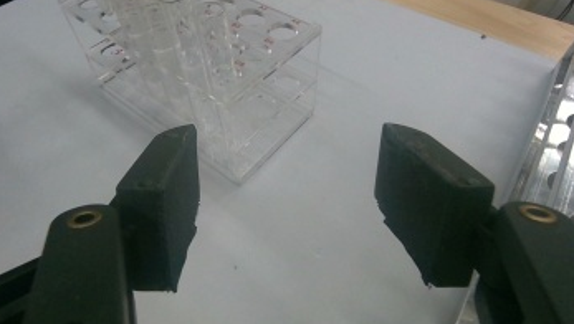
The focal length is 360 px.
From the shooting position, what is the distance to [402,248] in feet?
0.67

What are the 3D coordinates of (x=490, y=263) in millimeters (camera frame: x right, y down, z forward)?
(41, 20, 75)

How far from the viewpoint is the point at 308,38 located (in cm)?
20.0

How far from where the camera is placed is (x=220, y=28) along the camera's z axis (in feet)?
0.67

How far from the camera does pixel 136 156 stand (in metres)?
0.24

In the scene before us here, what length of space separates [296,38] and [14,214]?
20.0 cm

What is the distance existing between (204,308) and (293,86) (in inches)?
5.68

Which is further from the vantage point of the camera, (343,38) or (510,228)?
(343,38)

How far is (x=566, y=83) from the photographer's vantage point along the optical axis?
223 millimetres

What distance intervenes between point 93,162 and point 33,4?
237 mm

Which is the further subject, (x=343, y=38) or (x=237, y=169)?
(x=343, y=38)

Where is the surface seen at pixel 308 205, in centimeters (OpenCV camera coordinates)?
(1.3, 2.6, 21.9)

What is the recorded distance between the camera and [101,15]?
8.55 inches

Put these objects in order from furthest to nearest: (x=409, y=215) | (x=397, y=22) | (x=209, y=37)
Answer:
(x=397, y=22)
(x=209, y=37)
(x=409, y=215)

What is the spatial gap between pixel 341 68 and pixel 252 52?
119mm

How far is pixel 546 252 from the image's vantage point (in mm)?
64

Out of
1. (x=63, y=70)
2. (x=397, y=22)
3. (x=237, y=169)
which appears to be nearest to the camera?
(x=237, y=169)

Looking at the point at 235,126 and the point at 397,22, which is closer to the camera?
the point at 235,126

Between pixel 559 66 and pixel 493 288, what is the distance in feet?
0.89

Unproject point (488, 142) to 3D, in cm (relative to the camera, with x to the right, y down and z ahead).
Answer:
(13.5, -1.3, 24.9)

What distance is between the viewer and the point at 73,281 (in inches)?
2.11

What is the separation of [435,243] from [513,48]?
0.973 ft

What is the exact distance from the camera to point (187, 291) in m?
0.19
